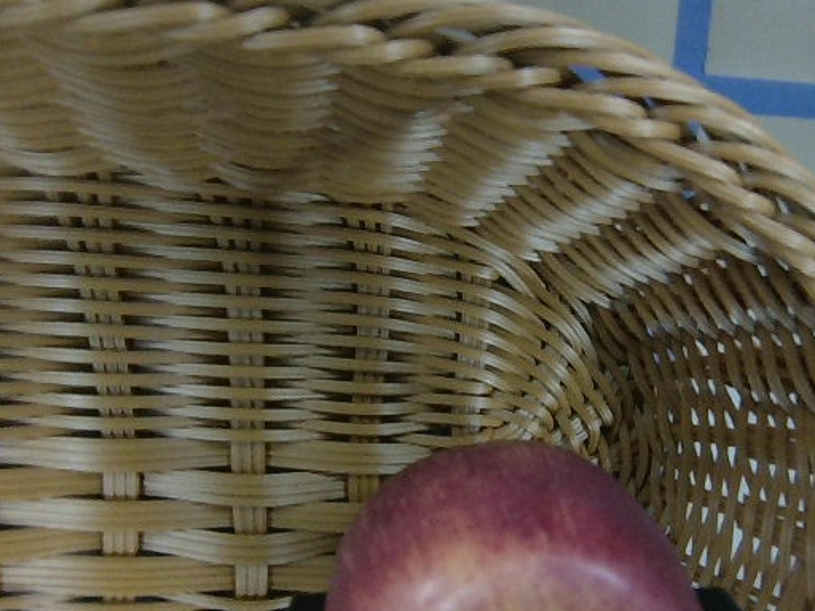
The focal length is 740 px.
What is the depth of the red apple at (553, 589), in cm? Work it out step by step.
Physical span ≈ 6.7 cm
Edge pixels: (330, 589), (691, 589)
Apparent span = 691 - 330 = 361 px
Distance = focal length · physical span / apparent span = 740 · 6.7 / 361 = 13.7 cm
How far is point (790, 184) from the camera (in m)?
0.15
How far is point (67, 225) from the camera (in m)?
0.17
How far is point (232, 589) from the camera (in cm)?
20.7
